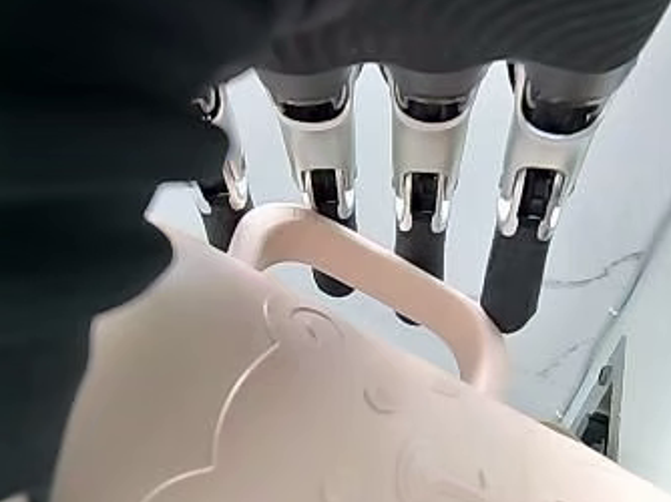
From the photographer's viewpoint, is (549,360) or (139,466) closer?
(139,466)

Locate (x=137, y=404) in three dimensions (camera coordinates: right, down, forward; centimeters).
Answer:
(-2.5, 2.0, 8.0)

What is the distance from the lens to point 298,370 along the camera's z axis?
0.285 feet

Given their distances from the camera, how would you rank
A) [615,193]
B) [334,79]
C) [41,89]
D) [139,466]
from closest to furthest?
[41,89], [139,466], [334,79], [615,193]

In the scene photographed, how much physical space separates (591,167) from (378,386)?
681 millimetres

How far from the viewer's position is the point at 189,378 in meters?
0.083

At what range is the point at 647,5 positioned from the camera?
7.8 cm

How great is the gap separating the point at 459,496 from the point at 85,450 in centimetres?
4.8

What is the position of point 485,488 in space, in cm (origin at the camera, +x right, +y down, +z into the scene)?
(2.1, 3.3, 8.3)

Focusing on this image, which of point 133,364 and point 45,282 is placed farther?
point 133,364

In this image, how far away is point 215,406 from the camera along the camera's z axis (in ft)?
0.269

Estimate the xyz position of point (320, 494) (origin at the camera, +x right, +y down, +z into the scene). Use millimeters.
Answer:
(-2, 32, 78)

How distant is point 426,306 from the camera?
0.144m

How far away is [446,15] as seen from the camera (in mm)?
77

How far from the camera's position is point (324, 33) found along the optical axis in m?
0.080

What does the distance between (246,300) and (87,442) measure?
2.8cm

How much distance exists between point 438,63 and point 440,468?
0.054 m

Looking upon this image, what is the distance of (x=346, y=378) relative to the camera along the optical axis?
0.289 feet

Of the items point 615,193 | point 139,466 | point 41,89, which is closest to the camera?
point 41,89

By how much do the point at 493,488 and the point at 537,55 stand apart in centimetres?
5.8

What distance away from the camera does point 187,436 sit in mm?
79

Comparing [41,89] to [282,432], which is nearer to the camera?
[41,89]

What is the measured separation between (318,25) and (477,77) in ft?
0.144
